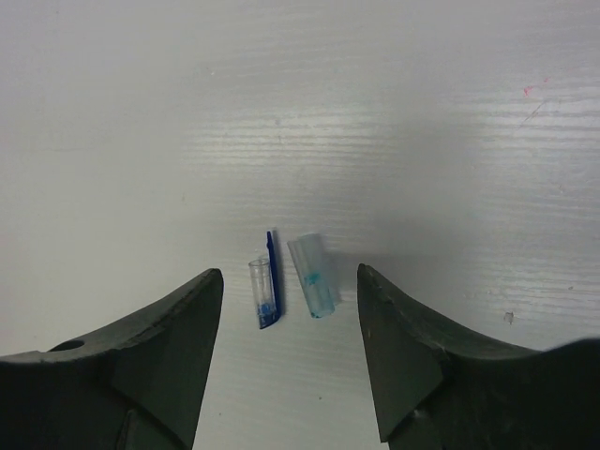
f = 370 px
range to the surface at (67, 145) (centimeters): 22
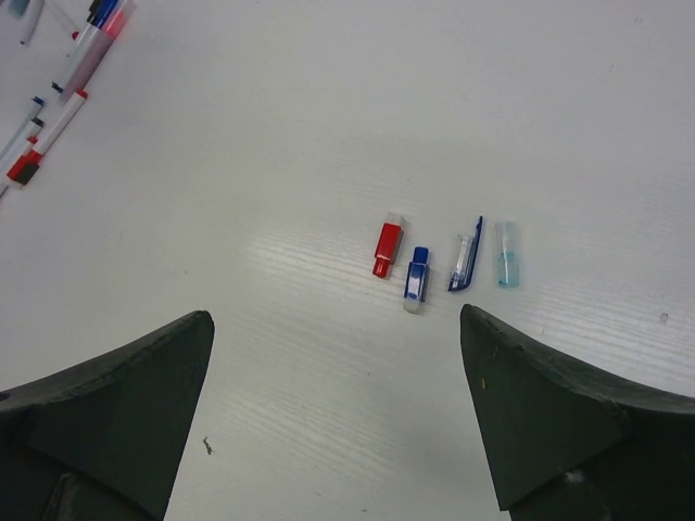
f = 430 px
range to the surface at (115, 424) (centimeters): 9
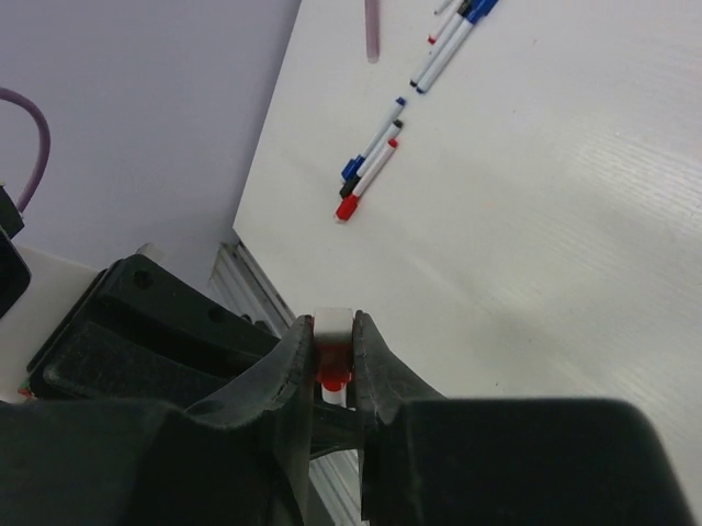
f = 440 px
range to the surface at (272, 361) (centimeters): 10
